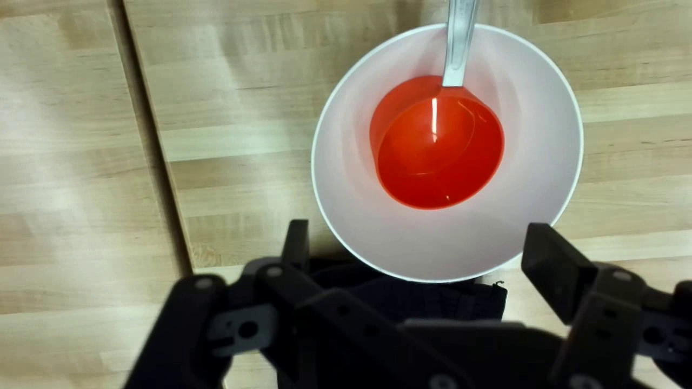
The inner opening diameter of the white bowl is 17cm.
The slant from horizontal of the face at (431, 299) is 12 deg.
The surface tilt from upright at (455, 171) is 13 deg.
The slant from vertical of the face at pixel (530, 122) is 25 deg.
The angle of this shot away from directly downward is 20 deg.
